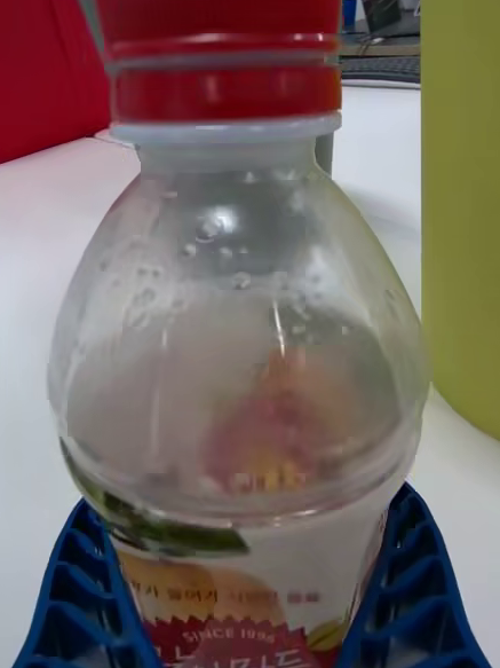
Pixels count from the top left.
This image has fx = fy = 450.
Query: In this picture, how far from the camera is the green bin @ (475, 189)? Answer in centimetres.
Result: 17.0 centimetres
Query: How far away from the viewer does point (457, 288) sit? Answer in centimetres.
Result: 20.6 centimetres
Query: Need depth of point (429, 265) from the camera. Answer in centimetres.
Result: 22.4 centimetres
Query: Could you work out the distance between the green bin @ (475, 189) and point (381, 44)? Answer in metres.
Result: 1.792 metres
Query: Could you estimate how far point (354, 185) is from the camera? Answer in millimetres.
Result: 511 millimetres
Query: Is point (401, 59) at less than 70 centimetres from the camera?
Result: no
